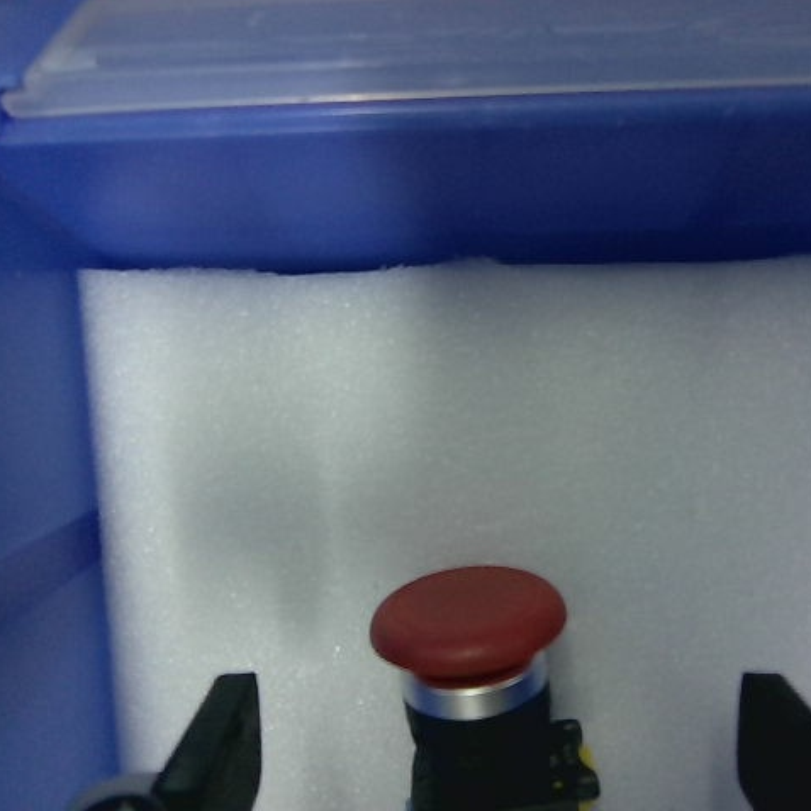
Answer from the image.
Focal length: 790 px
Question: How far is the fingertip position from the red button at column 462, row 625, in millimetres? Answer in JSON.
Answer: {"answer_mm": 26}

